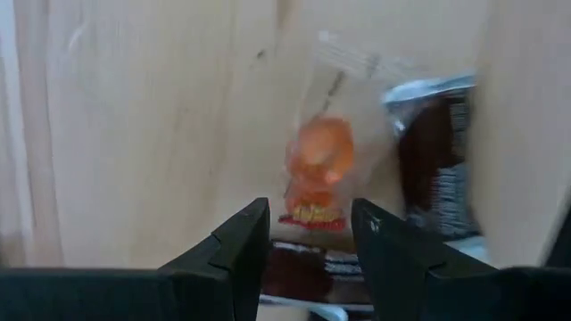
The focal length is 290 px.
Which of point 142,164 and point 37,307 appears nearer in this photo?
point 37,307

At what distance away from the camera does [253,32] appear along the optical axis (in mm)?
105

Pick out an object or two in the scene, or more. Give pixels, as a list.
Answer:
- clear wrapper [318, 169]

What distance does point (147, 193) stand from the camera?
12.5 cm

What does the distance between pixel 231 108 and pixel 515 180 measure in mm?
114

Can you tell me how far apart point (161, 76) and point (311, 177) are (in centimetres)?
7.0

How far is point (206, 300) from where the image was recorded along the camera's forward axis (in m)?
0.043

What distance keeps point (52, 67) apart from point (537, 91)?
18.5cm

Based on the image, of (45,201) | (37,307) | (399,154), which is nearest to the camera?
(37,307)

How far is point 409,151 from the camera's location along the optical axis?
0.344 feet

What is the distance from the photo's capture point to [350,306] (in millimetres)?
112

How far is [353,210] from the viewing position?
0.331ft

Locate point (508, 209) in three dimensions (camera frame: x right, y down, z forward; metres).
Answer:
(0.089, 0.019, 0.115)

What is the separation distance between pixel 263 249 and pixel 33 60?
0.387ft

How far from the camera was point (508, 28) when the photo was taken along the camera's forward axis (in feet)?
0.324

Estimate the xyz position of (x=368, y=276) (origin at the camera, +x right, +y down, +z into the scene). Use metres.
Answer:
(0.025, 0.036, 0.089)

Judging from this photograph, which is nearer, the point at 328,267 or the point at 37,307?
the point at 37,307

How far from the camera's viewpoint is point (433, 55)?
103 mm
